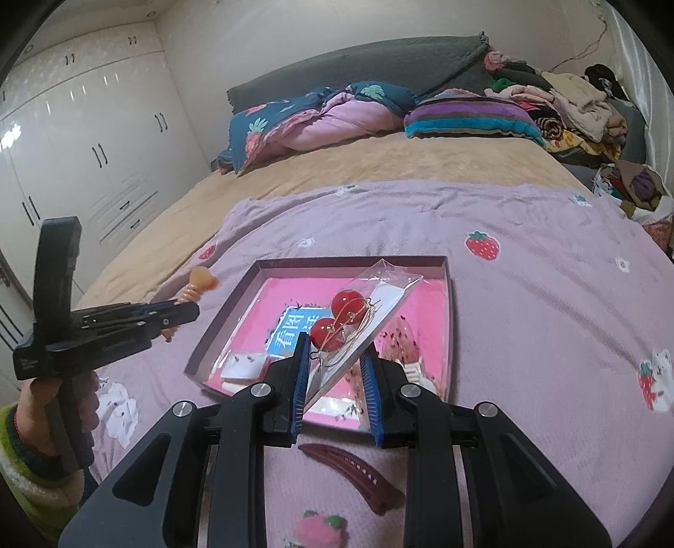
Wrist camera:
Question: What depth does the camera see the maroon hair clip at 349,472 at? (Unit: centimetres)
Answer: It's 17.6 centimetres away.

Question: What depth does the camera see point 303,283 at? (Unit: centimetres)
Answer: It's 40.6 centimetres away.

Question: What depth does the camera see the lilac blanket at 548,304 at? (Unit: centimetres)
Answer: It's 24.3 centimetres away.

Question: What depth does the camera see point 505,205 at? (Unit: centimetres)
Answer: It's 41.9 centimetres away.

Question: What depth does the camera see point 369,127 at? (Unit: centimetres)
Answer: It's 107.7 centimetres away.

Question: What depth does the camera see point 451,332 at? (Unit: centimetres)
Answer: It's 23.8 centimetres away.

